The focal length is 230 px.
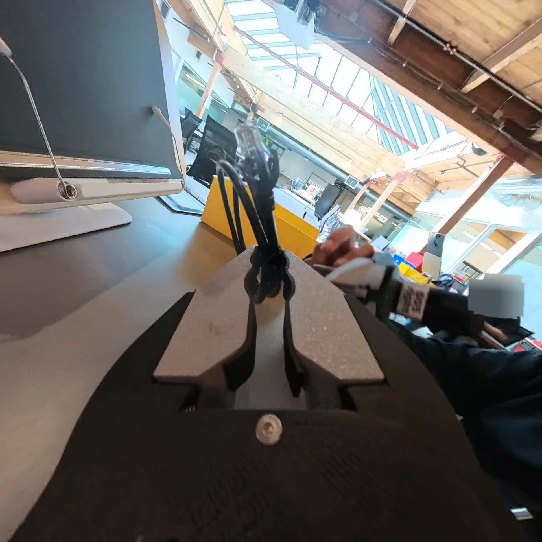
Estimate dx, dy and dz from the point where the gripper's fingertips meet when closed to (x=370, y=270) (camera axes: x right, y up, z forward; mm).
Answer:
(88, -14, 48)

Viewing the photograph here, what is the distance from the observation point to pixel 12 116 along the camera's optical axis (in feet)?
0.45

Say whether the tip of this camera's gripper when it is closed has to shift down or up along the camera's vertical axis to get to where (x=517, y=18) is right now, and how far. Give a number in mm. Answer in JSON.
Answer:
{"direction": "up", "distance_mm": 2635}

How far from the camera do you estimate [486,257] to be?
15.256 ft

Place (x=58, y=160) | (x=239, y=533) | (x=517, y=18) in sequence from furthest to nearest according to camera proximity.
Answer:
(x=517, y=18) → (x=58, y=160) → (x=239, y=533)

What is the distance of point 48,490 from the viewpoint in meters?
0.04

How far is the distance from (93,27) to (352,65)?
6.23 meters

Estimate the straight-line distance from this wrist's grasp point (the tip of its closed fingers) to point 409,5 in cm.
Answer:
415.6

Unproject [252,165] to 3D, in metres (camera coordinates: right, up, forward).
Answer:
(-0.009, 0.050, 0.109)

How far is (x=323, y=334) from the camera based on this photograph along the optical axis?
0.252 ft

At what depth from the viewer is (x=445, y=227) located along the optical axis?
12.969 feet

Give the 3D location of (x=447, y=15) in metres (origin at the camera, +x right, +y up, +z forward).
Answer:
(2.144, 3.098, 2.756)

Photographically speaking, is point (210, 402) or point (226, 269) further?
point (226, 269)

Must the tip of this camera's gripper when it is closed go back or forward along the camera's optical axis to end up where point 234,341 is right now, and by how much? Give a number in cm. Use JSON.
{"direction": "back", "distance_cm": 7.8}

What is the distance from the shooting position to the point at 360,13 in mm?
3218

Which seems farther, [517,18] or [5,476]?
[517,18]

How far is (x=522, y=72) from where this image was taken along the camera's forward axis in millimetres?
2851

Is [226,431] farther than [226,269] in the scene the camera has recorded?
No

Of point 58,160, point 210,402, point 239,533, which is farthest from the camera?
point 58,160

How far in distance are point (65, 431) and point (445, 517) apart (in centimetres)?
17.7

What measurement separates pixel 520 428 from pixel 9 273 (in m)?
0.60

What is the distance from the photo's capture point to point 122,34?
0.23 meters

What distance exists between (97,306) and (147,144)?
0.643 ft

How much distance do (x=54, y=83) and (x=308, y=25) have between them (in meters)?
4.15

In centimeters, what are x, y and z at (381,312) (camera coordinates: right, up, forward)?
(11.7, -4.4, 24.1)

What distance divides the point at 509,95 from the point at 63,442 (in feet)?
17.45

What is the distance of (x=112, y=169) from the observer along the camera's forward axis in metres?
0.21
